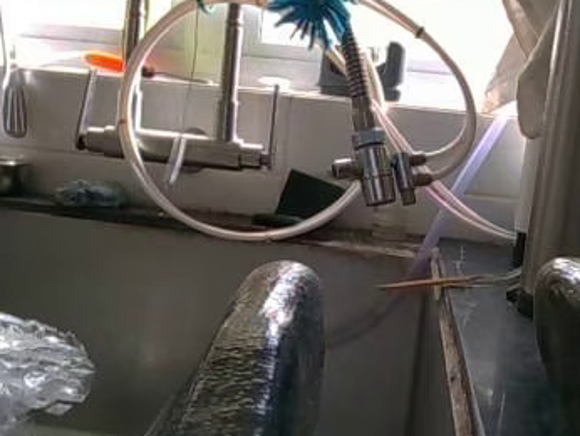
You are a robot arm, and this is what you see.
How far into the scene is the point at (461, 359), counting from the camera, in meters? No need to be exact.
I'd say 0.32 meters.
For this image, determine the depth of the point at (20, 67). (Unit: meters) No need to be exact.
It's roughly 0.73 meters from the lens.
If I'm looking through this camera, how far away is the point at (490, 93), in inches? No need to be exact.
Somewhere near 25 inches.
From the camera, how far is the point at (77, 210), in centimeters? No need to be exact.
It's 67 centimeters away.
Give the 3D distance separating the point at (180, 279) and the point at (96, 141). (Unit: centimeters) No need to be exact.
16 centimeters
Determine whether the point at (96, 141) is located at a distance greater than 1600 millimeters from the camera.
no
